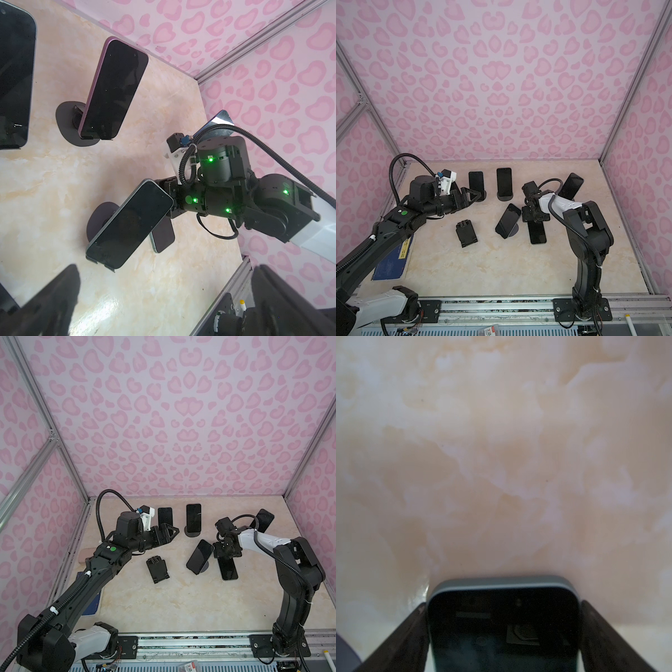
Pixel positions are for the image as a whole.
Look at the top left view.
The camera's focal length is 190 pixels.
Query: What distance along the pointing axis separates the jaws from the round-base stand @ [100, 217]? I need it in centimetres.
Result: 20.4cm
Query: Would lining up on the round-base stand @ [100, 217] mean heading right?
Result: No
